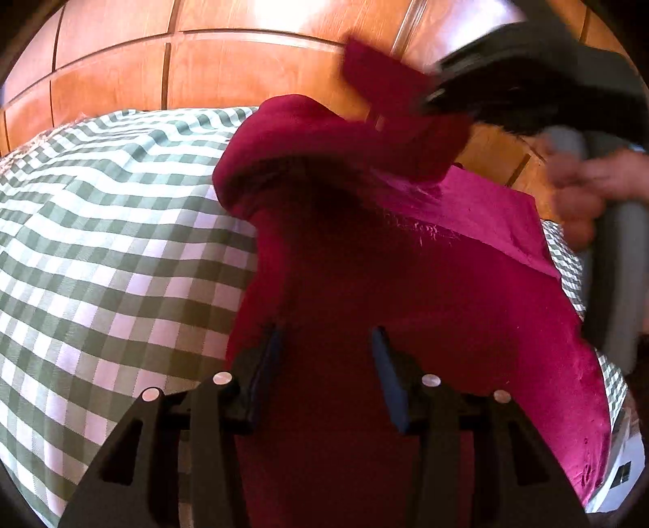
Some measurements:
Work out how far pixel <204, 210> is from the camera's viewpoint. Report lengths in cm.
16.2

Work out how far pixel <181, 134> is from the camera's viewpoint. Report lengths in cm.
20.7

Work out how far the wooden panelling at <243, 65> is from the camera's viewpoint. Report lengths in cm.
31.5

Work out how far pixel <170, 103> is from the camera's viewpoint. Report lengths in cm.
34.2

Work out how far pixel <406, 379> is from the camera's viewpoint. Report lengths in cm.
8.2

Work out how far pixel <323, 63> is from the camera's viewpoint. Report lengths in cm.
32.5

